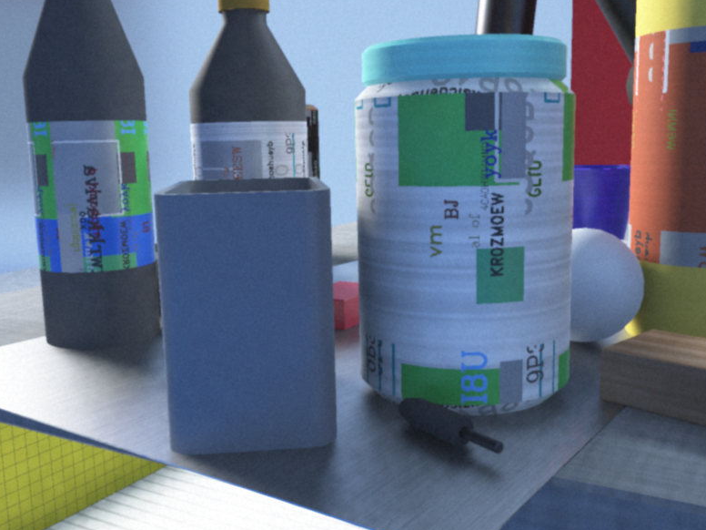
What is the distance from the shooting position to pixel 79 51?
38.0cm

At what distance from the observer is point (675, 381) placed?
28.1cm

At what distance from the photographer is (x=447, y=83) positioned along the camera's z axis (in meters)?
0.271

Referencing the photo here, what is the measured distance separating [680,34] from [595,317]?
0.136 meters

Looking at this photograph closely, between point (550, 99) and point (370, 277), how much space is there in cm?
9.3

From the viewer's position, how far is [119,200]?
39.5 cm

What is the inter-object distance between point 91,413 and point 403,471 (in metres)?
0.132

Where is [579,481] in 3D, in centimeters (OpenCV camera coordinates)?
(6.9, 6.6, 23.6)

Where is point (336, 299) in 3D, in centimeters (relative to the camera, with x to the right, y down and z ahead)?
(-0.9, 1.9, 42.6)

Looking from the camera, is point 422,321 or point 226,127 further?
point 226,127

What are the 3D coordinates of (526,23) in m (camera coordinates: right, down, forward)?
(0.153, -0.213, 0.686)

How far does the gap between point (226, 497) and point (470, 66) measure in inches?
70.00

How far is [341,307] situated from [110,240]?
0.126m

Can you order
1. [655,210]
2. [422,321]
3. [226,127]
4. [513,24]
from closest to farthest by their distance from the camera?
[422,321] < [655,210] < [226,127] < [513,24]

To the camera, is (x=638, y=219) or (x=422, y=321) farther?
(x=638, y=219)

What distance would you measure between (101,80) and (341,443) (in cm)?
22.5

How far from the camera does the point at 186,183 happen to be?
324mm

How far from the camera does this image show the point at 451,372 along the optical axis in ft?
0.932

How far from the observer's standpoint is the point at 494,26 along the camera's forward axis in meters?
0.684

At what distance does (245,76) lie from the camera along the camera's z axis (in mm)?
432

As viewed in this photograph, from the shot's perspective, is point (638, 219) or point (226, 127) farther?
point (226, 127)

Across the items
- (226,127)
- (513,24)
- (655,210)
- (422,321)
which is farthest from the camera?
(513,24)

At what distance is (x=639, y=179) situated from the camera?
0.387 metres
